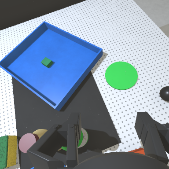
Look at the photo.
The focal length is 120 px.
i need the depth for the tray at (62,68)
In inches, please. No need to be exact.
approximately 17 in
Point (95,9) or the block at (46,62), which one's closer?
the block at (46,62)
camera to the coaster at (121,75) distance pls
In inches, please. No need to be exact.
approximately 15 in
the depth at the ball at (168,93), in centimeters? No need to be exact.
approximately 30 cm
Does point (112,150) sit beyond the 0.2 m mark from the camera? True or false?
true
